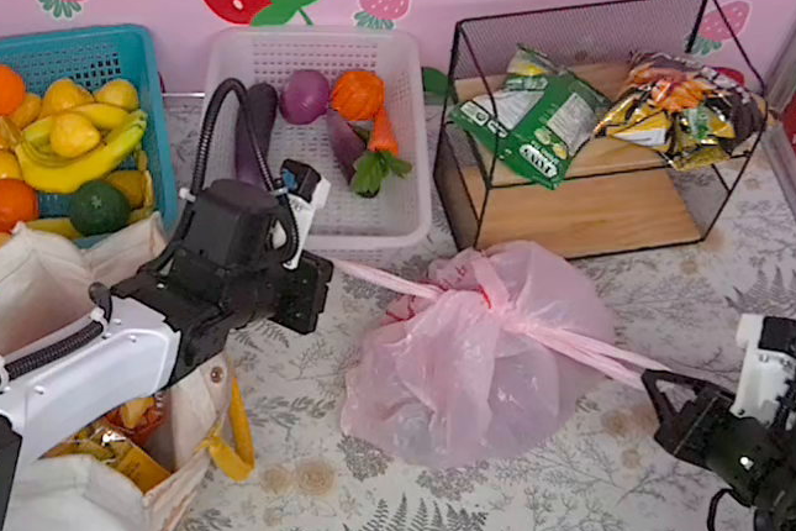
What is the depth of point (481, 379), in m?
0.819
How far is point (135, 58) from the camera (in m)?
1.180
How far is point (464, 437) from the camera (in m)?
0.839
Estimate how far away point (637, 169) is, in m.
0.957
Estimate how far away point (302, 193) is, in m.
0.800
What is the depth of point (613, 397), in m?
0.965
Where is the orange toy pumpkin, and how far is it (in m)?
(358, 93), 1.163 m
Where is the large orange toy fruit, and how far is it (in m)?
(6, 200), 1.062 m
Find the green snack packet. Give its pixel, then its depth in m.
(538, 117), 0.939 m
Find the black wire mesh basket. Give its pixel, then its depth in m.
(607, 127), 0.907 m
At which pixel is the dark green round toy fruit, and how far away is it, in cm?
(95, 208), 101.8 cm
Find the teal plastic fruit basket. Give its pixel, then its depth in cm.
(136, 58), 117.7 cm
